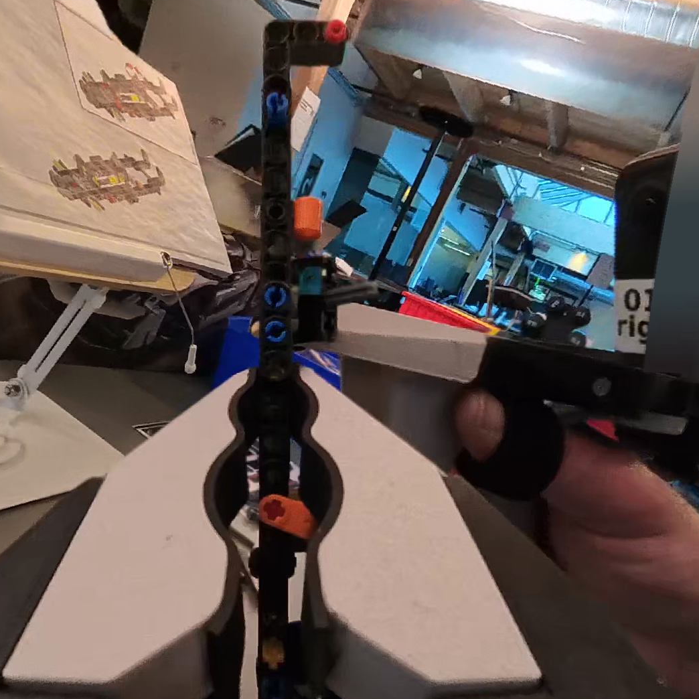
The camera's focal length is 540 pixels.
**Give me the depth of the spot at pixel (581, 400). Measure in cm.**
Roughly 17.5 cm

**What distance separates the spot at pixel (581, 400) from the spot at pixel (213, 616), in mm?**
Roughly 142 mm

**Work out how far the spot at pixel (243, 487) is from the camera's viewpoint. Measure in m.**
Roughly 0.105 m

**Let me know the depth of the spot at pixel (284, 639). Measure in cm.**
Roughly 11.6 cm

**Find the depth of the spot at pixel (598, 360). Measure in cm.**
Roughly 17.2 cm

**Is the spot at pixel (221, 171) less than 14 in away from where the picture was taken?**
No

